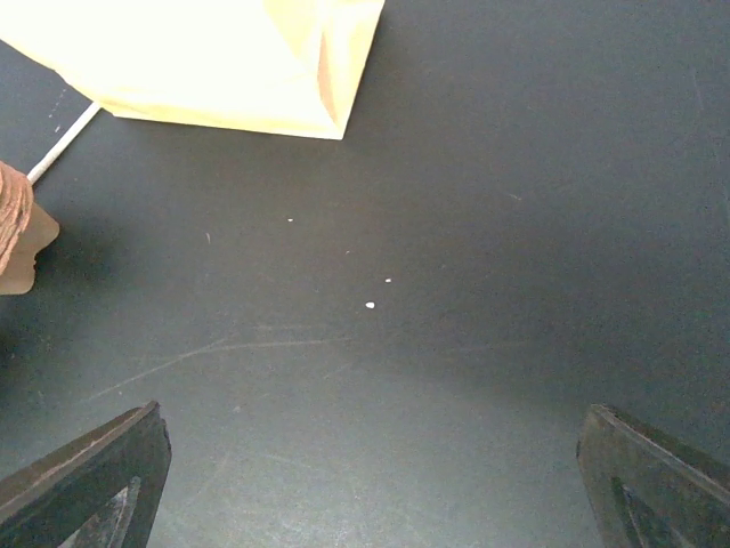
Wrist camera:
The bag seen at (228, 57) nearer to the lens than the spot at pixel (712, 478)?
No.
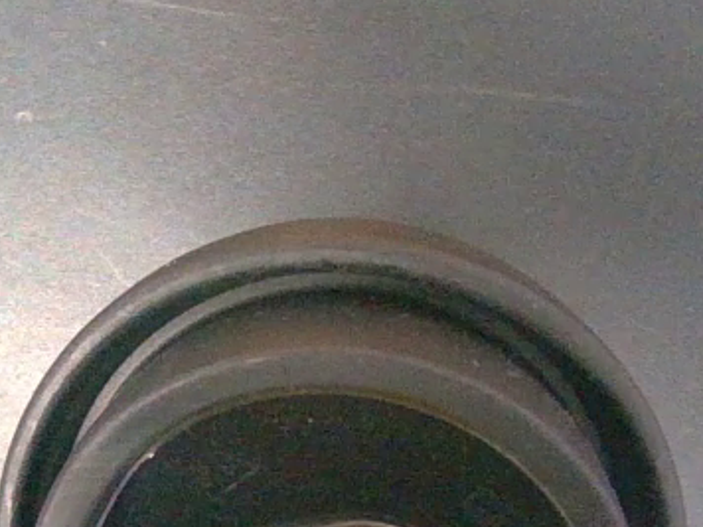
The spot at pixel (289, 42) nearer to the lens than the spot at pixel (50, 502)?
No.
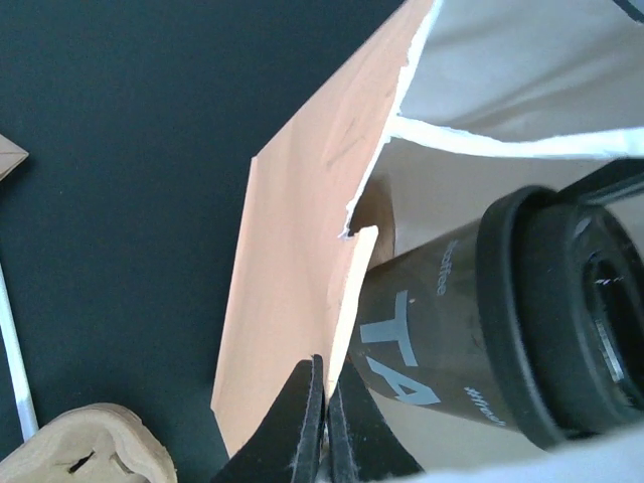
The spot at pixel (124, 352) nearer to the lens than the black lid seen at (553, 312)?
No.
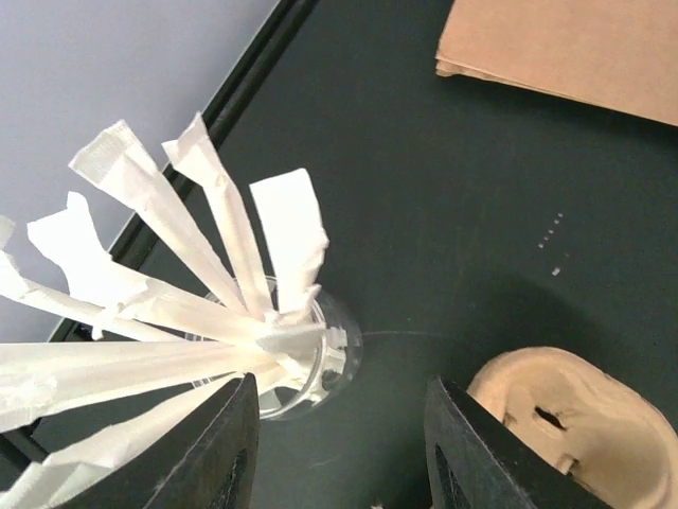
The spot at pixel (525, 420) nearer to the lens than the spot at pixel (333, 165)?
Yes.
